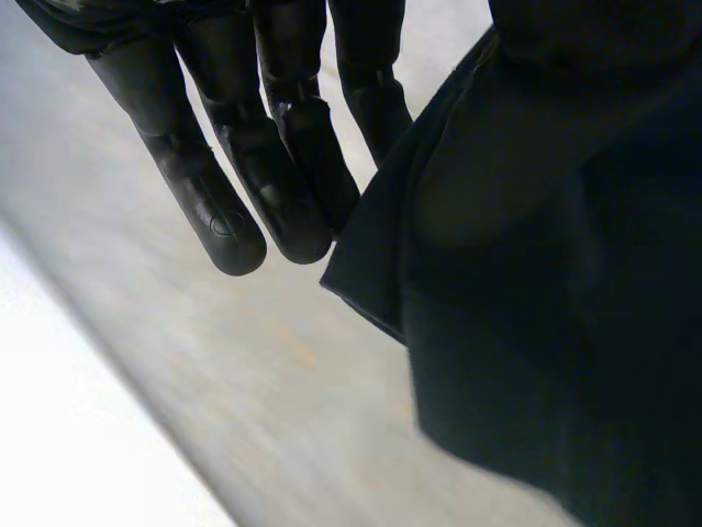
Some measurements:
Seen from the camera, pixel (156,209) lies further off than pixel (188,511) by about 4.9 inches.
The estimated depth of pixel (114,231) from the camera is 28.6 inches.
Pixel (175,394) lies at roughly 25.1 inches from the camera.
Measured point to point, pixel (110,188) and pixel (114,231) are 3.2 inches apart.
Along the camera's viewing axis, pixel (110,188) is 29.3 inches out.
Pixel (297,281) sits 24.1 inches from the camera.
